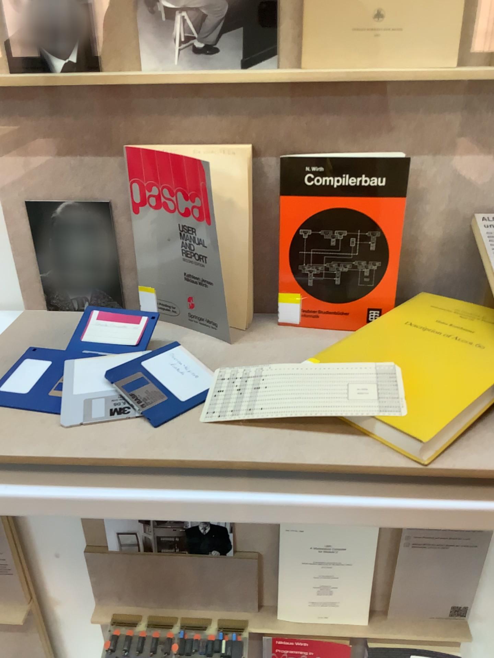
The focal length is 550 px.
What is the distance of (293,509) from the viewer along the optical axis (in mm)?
480

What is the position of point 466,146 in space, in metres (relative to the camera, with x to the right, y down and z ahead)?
(0.25, -0.20, 0.62)

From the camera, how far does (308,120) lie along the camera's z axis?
2.02 ft

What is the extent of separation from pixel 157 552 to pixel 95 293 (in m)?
0.54

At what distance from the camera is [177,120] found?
624 millimetres

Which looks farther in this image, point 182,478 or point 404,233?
point 404,233

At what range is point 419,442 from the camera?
1.50 ft

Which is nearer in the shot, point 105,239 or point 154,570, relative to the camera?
point 105,239

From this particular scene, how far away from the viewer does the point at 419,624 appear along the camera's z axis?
1033 millimetres

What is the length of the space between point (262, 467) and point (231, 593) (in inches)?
27.4

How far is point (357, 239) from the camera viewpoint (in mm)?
635

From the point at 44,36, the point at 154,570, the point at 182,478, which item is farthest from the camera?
the point at 154,570

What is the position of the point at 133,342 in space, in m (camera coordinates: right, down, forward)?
(-0.12, 0.02, 0.61)

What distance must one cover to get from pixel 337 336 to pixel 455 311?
0.45 ft

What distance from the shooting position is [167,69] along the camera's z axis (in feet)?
1.98

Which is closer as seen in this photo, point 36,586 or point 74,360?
point 74,360

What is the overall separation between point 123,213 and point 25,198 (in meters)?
0.12

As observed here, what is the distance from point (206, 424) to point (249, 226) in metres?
0.27

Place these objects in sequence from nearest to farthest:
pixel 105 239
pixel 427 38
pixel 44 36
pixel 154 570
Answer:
pixel 427 38 < pixel 44 36 < pixel 105 239 < pixel 154 570

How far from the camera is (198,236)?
62 centimetres

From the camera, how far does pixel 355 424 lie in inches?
19.4

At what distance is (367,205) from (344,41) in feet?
0.56

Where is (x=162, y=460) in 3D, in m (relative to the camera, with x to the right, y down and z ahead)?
(-0.07, 0.12, 0.48)
